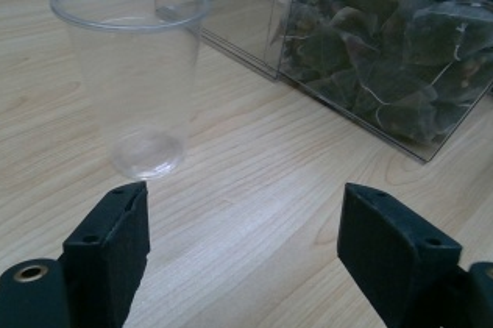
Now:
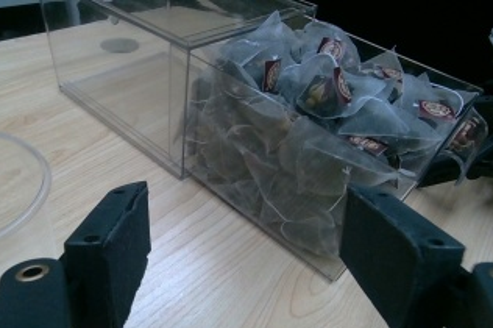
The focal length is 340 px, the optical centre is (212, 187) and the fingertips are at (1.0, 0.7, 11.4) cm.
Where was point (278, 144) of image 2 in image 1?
[386, 20]
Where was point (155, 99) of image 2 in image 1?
out of view
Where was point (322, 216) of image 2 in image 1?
[423, 91]
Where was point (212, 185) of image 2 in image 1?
[306, 83]
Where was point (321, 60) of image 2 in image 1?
out of view
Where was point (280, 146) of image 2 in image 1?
[387, 21]
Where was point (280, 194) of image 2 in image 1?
[380, 76]
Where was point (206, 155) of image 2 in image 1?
[304, 52]
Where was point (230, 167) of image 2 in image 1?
[328, 59]
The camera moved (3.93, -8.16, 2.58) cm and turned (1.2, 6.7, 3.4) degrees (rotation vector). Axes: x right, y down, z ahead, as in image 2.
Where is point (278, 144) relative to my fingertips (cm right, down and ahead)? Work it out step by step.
Match in image 1: (386, 20)
Lens distortion: small
With the camera's turn undone = (386, 20) rotated by (-1.2, -6.7, -3.4) degrees = (328, 28)
Parallax in y = 28 - 144 = -116 px
Pixels from centre = 28 - 187 = -159 px
Depth = (focal length * move down - pixels from centre * move ahead) / parallax = (340 * (-8.16) - (-159) * 2.58) / (-116) = (-2774.4 - (-410.22)) / (-116) = -2364.18 / (-116) = 20.4 cm
Right of the camera = (x - centre x) * depth / focal length = (278 - 212) * 20.4 / 340 = 4.0 cm
Down from the camera = (y - centre y) * depth / focal length = (144 - 187) * 20.4 / 340 = -2.6 cm
Offset = (right, down, depth) - fingertips = (4.0, -2.6, 20.4) - (1.0, 0.7, 11.4) = (3.0, -3.3, 9.0) cm
If I closed now, would that point be between the fingertips? no
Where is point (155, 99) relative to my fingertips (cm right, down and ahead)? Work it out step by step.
Match in image 1: out of view, so can't triangulate
Depth: about 24.7 cm
Right of the camera = (x - centre x) * depth / focal length = (155 - 212) * 24.7 / 340 = -4.1 cm
Down from the camera = (y - centre y) * depth / focal length = (99 - 187) * 24.7 / 340 = -6.4 cm
Offset = (right, down, depth) - fingertips = (-4.1, -6.4, 24.7) - (1.0, 0.7, 11.4) = (-5.1, -7.1, 13.3) cm
If I closed now, would that point be between the fingertips? no
